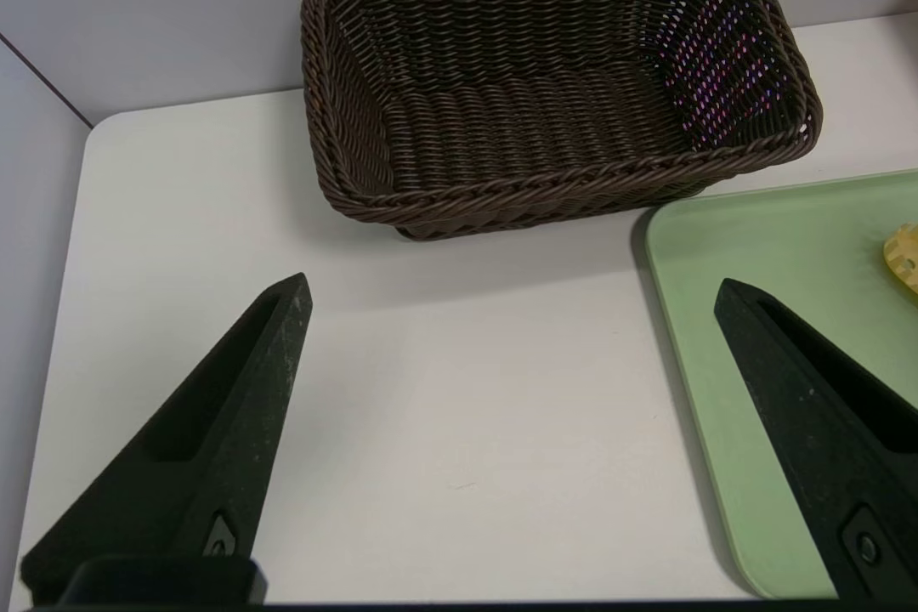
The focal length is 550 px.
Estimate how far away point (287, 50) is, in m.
0.434
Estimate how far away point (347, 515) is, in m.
0.334
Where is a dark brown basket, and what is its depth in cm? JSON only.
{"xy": [512, 113], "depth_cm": 43.7}
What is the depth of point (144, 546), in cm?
6.2
